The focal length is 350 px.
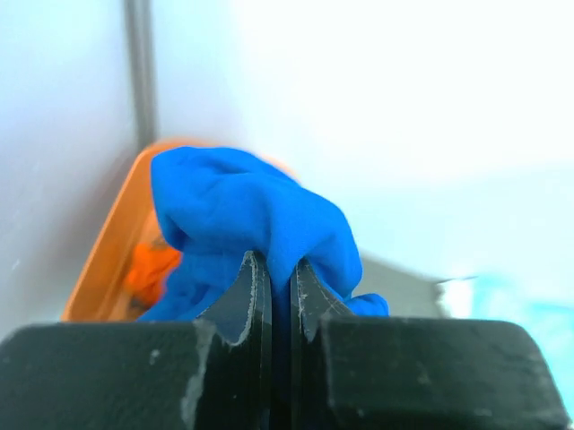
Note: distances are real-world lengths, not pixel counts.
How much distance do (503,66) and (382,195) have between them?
0.271 m

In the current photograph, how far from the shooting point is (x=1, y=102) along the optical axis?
32.7 centimetres

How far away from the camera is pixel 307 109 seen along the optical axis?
542 millimetres

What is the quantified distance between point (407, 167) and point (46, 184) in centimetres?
51.9

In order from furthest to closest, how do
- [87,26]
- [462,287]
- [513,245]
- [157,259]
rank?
[462,287] > [513,245] > [157,259] > [87,26]

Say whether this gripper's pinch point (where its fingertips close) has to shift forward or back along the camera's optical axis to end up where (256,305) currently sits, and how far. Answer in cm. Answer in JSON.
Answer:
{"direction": "back", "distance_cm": 6.2}

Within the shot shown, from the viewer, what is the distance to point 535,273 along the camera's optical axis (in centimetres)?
68.9

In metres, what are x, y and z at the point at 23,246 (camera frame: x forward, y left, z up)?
(0.435, 0.330, -0.037)

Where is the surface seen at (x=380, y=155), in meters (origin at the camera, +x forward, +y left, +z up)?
(0.572, -0.151, 0.100)

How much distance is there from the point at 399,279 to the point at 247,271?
0.725 meters

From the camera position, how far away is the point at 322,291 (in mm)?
97

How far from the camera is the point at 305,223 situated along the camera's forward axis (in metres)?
0.133

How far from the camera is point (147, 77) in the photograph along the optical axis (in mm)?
545

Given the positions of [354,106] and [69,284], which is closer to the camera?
[354,106]

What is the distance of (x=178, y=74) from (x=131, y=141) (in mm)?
150

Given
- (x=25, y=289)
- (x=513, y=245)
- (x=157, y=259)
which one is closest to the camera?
(x=25, y=289)

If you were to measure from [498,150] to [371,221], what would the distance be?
0.255m

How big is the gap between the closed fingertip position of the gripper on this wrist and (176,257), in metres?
0.479

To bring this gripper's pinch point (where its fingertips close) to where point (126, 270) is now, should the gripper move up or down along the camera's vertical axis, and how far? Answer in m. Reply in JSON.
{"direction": "down", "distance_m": 0.072}

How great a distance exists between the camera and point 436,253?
0.717 m

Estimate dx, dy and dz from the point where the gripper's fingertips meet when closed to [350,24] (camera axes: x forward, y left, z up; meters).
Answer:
(0.288, -0.081, 0.259)

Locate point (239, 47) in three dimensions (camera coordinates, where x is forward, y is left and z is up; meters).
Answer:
(0.494, 0.068, 0.238)

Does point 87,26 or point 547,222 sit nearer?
point 87,26

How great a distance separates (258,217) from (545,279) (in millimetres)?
773

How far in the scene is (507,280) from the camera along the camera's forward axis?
72.6cm

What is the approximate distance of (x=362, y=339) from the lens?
33mm

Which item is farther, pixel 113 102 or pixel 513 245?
pixel 513 245
